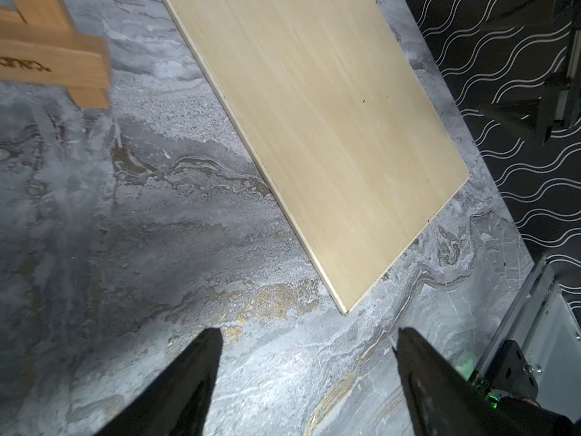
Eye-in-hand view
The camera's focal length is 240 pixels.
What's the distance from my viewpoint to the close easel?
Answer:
About 12.1 cm.
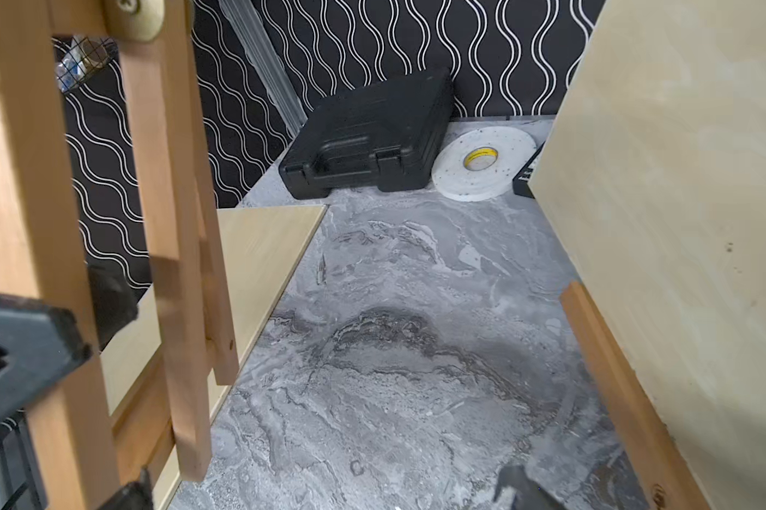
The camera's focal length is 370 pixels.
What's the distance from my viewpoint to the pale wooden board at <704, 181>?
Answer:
About 18.0 cm.
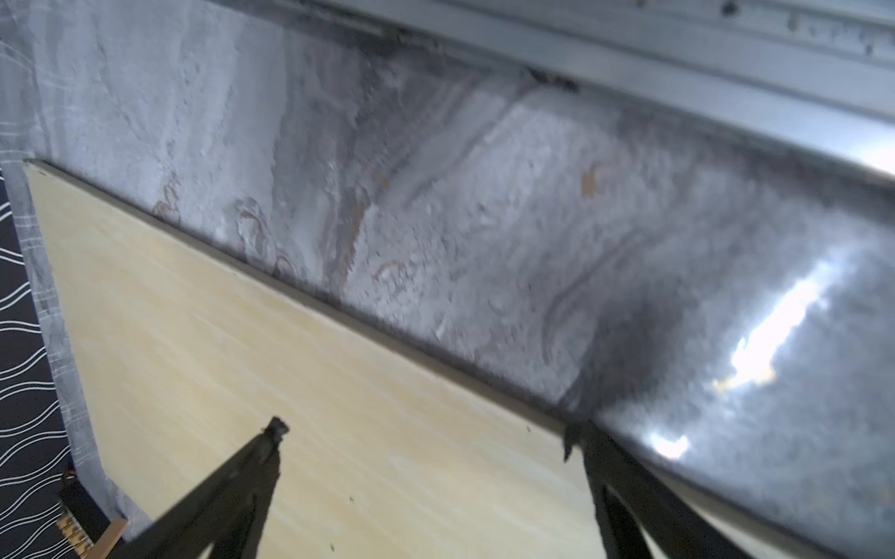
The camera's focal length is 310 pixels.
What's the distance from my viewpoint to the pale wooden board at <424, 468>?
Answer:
About 13.6 cm.
